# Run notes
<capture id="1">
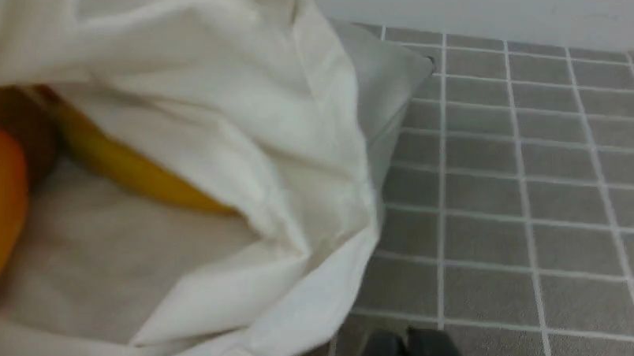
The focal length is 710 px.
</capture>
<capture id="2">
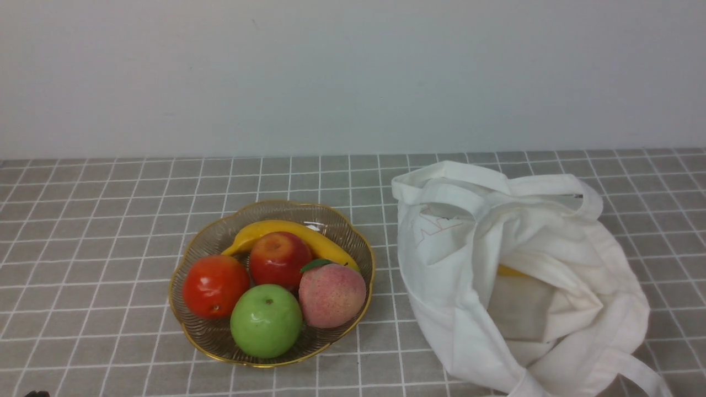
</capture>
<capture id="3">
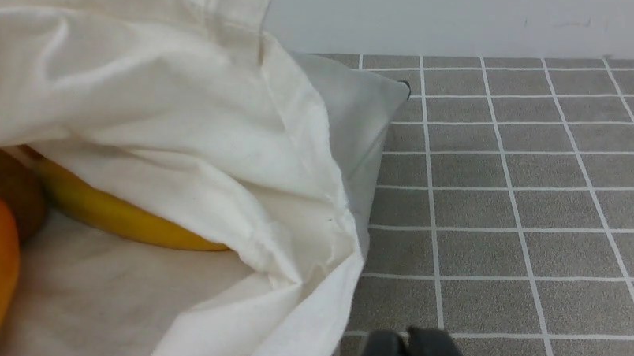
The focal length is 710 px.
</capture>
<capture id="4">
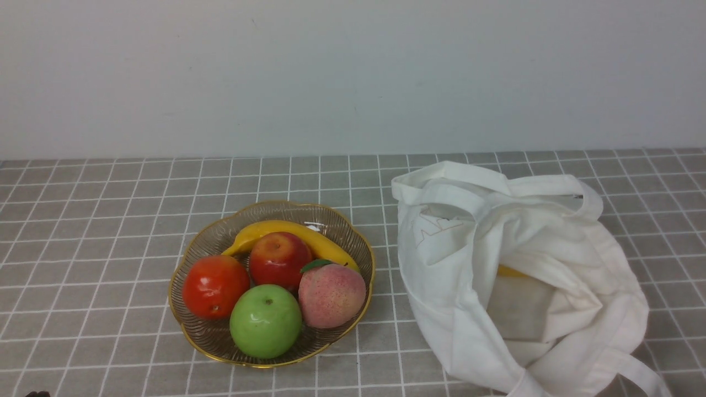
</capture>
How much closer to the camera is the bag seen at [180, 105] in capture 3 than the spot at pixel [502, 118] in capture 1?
156 millimeters.

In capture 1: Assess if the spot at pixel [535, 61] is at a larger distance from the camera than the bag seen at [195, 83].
Yes.

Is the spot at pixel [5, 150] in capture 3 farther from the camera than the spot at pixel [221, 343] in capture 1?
Yes.

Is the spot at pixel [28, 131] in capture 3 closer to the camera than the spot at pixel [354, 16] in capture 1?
Yes.

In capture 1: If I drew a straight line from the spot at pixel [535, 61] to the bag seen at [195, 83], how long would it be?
331 millimeters.

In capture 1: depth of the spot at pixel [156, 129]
369 millimeters.

